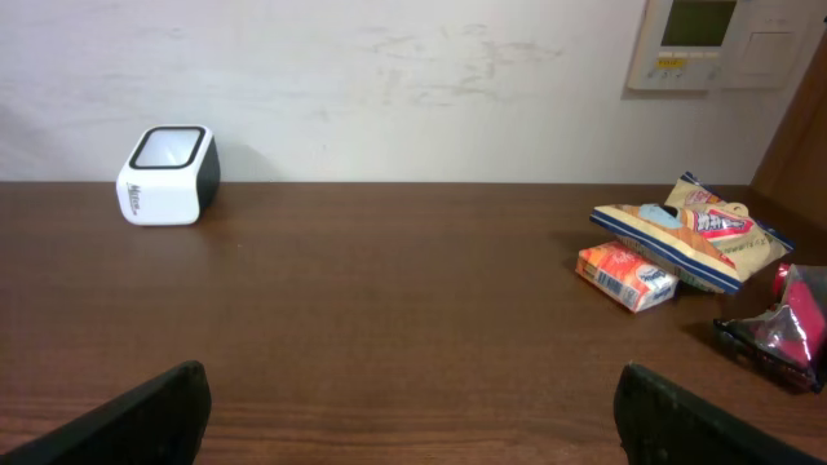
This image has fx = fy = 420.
How far am I from the orange box @ (627, 278), measured at the fingertips?
34.8cm.
Which way, and how far, should the hand shift sideways to be centered on the red packet @ (790, 331)?
Right: 29.9cm.
Can you tell how far the red packet @ (790, 331) is from the camera?
32.8cm.
